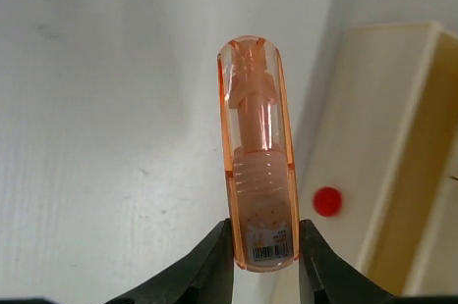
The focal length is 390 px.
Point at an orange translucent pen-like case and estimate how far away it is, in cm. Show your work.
Location: (254, 107)
Endpoints: (247, 36), (269, 270)
Apparent size = √((269 - 247)² + (270 - 36)²) = 235 px
True size ≈ 8.1 cm
Distance from the camera = focal length × true size / apparent size = 390 × 8.1 / 235 = 13.4 cm
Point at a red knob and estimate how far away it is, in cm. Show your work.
Location: (328, 197)
Endpoints: (327, 186), (327, 216)
Apparent size = 216 - 186 = 30 px
True size ≈ 1.8 cm
Distance from the camera = focal length × true size / apparent size = 390 × 1.8 / 30 = 23.4 cm
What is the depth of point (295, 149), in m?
0.268
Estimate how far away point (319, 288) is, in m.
0.083
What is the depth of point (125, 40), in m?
0.203
